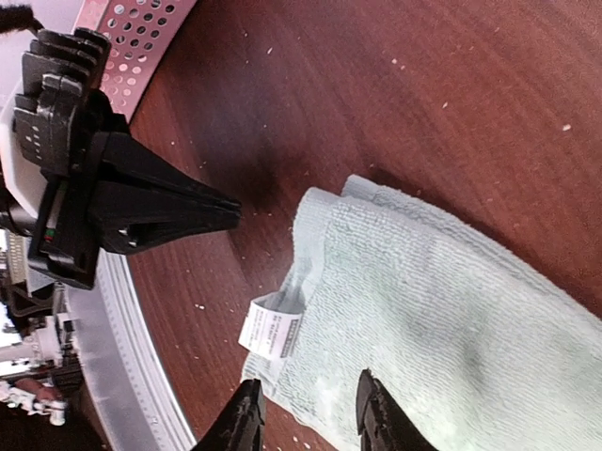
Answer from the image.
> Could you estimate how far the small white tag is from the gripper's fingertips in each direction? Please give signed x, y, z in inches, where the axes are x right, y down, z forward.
[-0.7, -0.1, 2.0]
